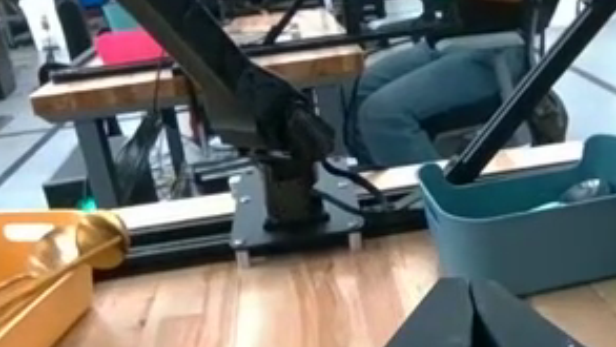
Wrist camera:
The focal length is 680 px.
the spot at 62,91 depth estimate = 1.660 metres
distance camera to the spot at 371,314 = 0.541 metres
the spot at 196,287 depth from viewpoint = 0.634 metres
